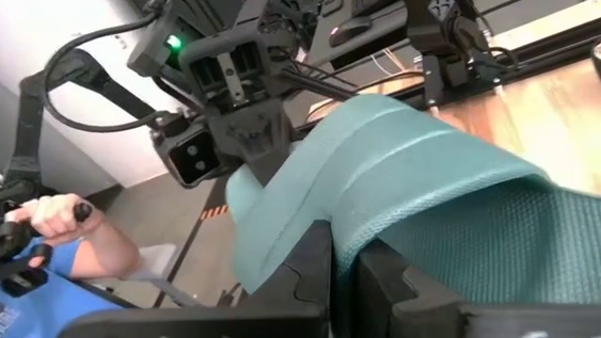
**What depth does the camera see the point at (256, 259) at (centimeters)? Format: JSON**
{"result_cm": 13.1}

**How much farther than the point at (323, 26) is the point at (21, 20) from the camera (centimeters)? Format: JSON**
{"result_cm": 164.1}

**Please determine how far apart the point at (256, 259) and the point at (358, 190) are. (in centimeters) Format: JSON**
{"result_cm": 5.7}

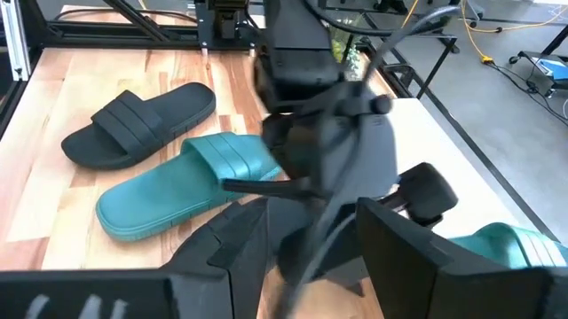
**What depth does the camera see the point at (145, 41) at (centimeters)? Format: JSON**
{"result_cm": 62.1}

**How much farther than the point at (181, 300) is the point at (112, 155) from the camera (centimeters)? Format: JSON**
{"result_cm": 36.9}

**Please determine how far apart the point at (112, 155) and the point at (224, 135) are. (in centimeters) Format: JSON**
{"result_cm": 16.0}

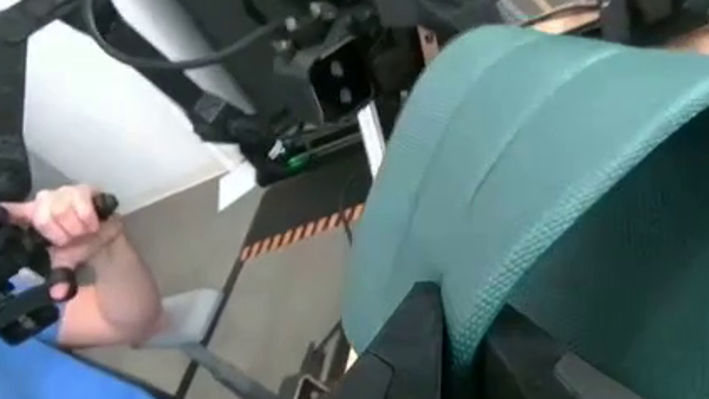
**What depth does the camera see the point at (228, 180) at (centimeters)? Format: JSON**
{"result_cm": 353.4}

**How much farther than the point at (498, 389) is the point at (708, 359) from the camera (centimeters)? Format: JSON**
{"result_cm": 4.8}

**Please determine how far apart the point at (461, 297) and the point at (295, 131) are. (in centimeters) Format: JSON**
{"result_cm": 86.6}

